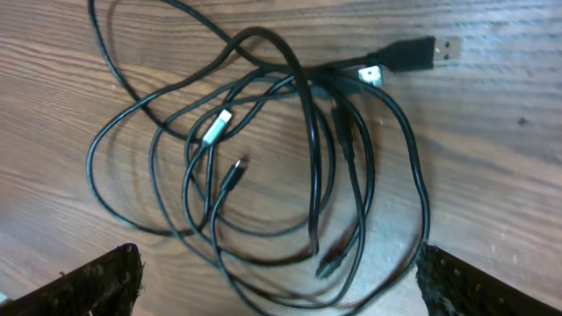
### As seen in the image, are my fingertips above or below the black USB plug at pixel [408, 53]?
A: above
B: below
B

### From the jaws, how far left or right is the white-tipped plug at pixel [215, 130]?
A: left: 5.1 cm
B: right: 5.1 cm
A

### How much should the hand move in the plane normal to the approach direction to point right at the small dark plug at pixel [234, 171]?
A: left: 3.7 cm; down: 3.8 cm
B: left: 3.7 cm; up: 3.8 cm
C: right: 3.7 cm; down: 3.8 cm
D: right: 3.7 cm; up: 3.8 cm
A

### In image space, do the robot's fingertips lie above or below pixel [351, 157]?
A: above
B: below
B

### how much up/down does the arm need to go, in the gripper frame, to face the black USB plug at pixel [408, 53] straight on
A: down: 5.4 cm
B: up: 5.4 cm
B

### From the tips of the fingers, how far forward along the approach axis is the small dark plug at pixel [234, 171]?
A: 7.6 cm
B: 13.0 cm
B

